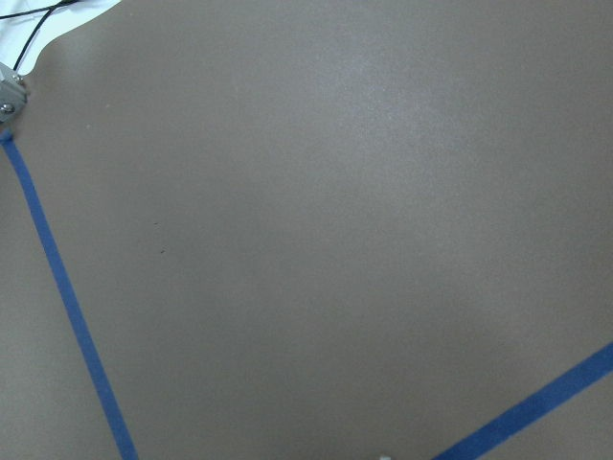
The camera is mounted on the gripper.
Question: Looking at this photo, what's the depth of the surface at (342,163), in m?
Answer: 0.269 m

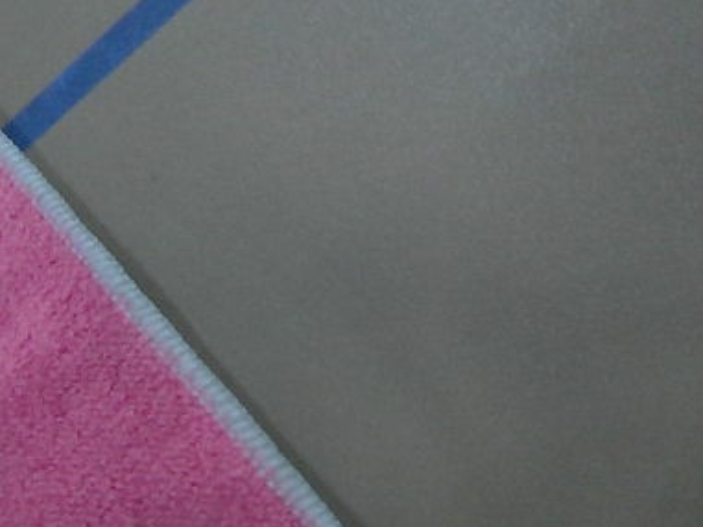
Question: Looking at this photo, what's the depth of the surface at (155,378), in m?
Answer: 0.197 m

